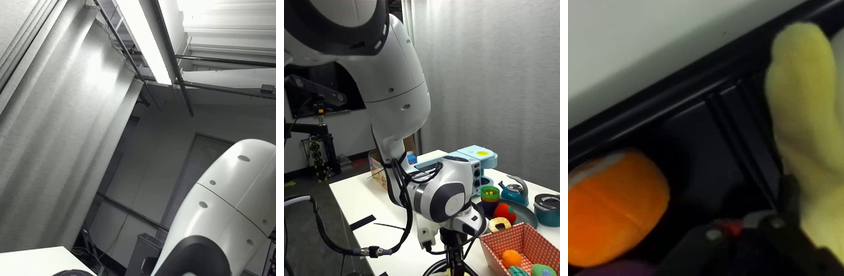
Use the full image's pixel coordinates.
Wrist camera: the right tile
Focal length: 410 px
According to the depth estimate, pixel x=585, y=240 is 19.2 cm from the camera.
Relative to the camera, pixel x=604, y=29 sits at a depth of 22.1 cm.
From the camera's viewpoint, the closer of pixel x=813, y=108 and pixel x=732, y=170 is pixel x=813, y=108.
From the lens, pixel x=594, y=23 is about 22.1 cm away.
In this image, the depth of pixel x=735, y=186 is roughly 21.7 cm.
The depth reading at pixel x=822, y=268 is 9.2 cm.
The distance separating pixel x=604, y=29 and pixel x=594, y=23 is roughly 0.5 cm.
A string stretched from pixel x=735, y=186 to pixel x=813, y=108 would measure 8.3 cm.
